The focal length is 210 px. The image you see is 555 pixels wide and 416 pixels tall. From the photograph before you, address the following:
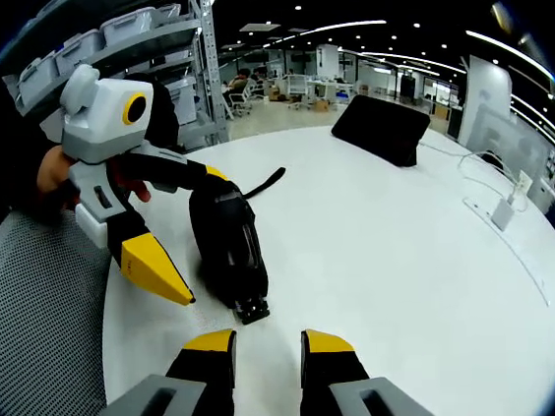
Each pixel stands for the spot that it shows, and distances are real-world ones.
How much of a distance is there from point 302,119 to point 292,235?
3.091 metres

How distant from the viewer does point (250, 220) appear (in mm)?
160

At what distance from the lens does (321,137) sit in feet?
1.637

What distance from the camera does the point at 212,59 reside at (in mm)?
706

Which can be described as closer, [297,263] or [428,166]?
[297,263]

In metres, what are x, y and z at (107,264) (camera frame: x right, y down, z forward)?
(-0.236, 0.072, 0.212)

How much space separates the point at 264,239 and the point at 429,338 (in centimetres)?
20.3

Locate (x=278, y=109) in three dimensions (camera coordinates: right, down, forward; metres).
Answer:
(0.043, -1.826, 3.563)

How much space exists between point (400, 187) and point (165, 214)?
0.376 meters

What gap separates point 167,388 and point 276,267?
0.531ft

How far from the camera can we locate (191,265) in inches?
8.01

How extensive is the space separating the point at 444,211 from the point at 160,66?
2.133 metres

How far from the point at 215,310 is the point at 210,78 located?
929mm

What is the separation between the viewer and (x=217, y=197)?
0.157 meters

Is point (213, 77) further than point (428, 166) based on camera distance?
Yes

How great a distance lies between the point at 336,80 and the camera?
3933 millimetres

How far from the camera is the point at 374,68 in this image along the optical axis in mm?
4175

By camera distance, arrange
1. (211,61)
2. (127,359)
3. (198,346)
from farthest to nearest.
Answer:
(211,61), (127,359), (198,346)

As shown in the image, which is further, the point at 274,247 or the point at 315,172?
the point at 315,172

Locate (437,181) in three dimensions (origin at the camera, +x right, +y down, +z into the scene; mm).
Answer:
(329, -64, 336)

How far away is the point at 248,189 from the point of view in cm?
31.2

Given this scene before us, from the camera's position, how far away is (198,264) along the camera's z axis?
0.676 ft

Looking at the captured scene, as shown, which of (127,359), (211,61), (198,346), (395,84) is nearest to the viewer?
(198,346)
